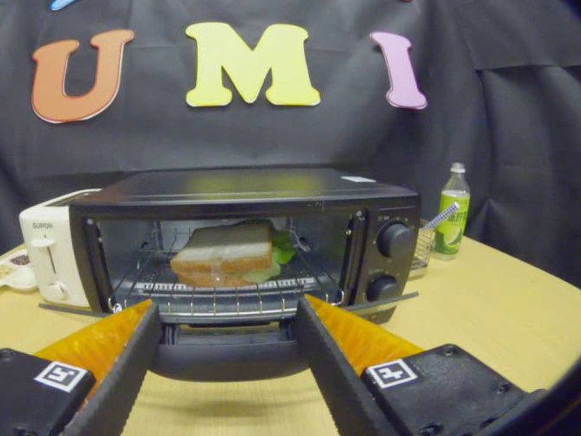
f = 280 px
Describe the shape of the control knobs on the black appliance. The control knobs are round.
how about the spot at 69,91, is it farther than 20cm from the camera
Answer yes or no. Yes.
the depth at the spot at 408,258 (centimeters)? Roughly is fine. 27
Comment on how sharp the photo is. Slightly soft and grainy
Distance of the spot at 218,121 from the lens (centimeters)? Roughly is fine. 60
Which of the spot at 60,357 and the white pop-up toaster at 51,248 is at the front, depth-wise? spot at 60,357
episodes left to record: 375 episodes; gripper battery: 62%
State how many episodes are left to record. 375 episodes
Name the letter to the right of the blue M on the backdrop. The M is yellow rather than blue, and the letter to its right is an I.
